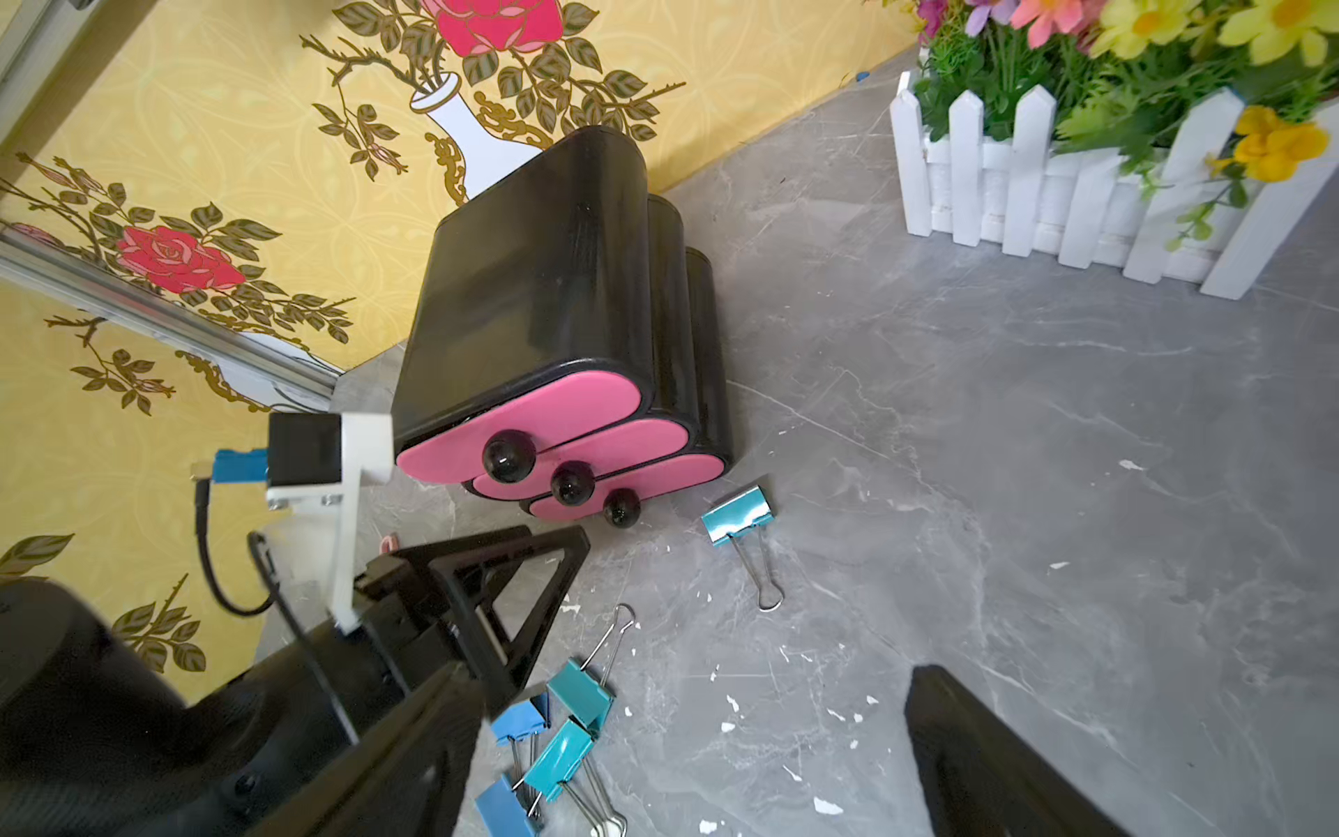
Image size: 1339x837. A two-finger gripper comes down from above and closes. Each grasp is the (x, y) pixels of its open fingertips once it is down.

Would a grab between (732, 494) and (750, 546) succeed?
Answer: Yes

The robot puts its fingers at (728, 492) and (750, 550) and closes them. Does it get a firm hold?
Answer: Yes

